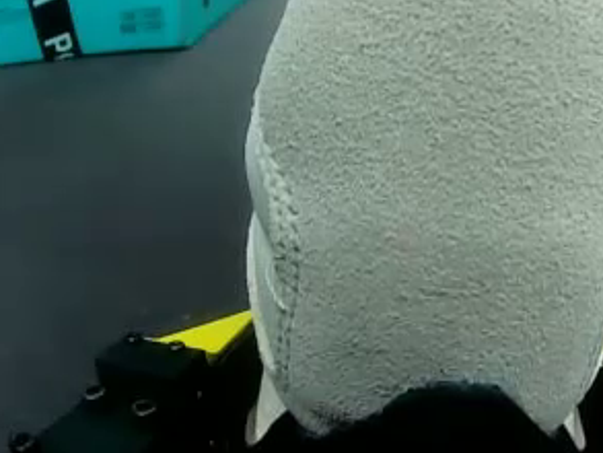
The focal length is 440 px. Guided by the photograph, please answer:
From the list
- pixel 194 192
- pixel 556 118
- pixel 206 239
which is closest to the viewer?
pixel 556 118

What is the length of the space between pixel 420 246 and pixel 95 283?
14.7cm

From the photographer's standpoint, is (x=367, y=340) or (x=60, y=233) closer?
(x=367, y=340)

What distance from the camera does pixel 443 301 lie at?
64 mm

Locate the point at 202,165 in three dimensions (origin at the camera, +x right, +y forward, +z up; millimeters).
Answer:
(-53, 225, 30)

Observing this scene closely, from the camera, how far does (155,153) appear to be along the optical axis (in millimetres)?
236

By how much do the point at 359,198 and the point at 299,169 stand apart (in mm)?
10

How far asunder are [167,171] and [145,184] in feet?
0.048

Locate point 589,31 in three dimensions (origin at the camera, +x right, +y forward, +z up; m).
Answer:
(0.041, 0.048, 0.028)

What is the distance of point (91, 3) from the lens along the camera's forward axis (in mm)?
344

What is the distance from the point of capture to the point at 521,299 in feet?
0.198

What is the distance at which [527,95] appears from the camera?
5.3cm

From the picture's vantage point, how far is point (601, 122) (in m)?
0.051

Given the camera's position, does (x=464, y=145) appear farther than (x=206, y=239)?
No

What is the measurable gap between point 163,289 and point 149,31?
29.3 cm

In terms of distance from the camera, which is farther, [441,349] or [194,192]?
[194,192]

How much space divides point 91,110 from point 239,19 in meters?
0.233

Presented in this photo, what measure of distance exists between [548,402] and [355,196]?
51mm

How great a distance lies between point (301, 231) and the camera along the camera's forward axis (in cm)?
6.9

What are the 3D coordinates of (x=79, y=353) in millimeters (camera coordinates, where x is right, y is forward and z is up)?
(-83, 139, -48)

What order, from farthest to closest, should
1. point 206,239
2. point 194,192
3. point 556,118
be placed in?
point 194,192 → point 206,239 → point 556,118

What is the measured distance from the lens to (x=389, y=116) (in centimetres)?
5.9

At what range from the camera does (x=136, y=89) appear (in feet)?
1.012
